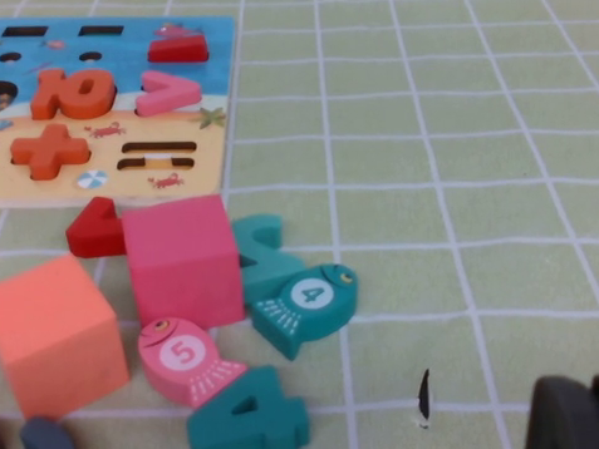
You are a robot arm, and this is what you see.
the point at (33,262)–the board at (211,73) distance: 17 centimeters
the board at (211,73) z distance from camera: 43 centimeters
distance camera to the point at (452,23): 49 centimeters
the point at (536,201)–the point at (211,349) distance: 17 centimeters
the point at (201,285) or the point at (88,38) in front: The point at (201,285)
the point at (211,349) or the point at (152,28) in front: The point at (211,349)
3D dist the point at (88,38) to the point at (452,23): 23 centimeters
